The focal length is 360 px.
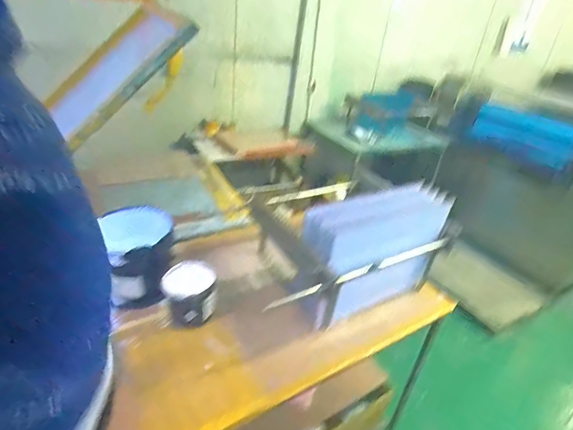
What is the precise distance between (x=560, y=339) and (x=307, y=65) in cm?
206.1

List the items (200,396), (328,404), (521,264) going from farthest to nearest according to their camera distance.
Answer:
(521,264), (328,404), (200,396)

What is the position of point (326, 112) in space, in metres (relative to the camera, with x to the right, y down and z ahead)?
(0.265, -0.681, 2.393)

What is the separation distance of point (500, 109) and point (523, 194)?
548 millimetres

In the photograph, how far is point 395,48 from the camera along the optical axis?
234.3 cm

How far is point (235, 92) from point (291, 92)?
0.355 meters

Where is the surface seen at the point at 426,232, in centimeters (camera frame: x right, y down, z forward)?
(37.1, 4.7, 95.5)

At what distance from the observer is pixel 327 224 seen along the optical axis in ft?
2.669

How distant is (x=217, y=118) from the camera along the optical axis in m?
2.138

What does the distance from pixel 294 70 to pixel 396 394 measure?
1.785 m

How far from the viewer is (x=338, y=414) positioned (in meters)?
1.251

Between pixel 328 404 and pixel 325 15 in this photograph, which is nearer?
pixel 328 404

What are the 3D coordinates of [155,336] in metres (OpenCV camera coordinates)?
(-0.313, 0.289, 0.862)

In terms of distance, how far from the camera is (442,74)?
8.156ft

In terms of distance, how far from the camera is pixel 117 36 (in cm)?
136.4

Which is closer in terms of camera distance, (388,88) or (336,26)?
(336,26)

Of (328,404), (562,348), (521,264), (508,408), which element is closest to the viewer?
(328,404)

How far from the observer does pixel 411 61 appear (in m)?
2.418

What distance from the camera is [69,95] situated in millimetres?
1399

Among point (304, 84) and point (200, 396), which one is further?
point (304, 84)

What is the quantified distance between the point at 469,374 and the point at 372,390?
85.5 centimetres

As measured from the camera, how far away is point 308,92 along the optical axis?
2273 millimetres

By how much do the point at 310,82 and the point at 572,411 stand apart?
2171 millimetres
